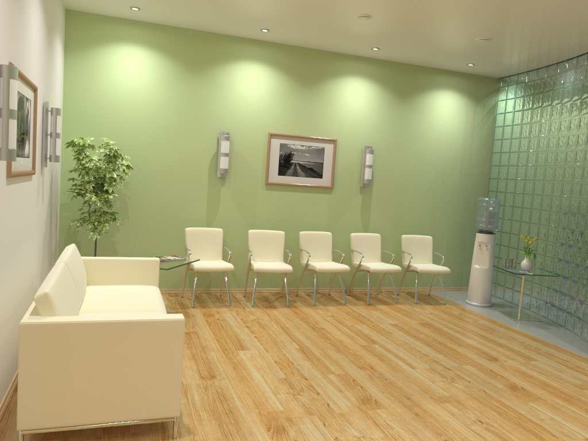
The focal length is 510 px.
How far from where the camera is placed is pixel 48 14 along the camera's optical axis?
458 centimetres

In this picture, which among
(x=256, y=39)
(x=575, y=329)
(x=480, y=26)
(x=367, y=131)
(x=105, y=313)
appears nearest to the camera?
(x=105, y=313)

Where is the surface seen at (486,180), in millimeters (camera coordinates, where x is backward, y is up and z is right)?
(-8024, 629, 3036)

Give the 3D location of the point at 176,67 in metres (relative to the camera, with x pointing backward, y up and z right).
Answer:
(-6.34, 1.90, -1.46)

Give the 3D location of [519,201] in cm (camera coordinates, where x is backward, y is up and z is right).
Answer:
(-735, 27, 326)

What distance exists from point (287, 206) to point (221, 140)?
127 cm

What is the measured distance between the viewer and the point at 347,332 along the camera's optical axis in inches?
214

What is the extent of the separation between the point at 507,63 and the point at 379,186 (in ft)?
7.83

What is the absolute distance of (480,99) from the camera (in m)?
7.83

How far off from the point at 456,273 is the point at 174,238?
4.39m

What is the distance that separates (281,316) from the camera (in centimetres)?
589

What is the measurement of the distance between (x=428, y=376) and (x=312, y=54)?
4483mm

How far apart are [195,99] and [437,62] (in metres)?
3.42

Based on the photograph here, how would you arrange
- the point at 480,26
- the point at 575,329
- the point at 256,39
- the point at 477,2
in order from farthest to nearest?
the point at 256,39, the point at 575,329, the point at 480,26, the point at 477,2

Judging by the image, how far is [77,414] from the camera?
9.34 feet

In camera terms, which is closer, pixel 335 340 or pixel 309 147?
pixel 335 340

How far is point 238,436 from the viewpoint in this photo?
3.14 metres

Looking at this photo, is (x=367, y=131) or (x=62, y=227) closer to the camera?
(x=62, y=227)

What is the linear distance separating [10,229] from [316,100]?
4.58m

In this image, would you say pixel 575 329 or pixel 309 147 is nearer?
pixel 575 329

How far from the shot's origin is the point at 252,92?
6.68 meters

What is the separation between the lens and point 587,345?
5.56 meters

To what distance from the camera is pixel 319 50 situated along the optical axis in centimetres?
691
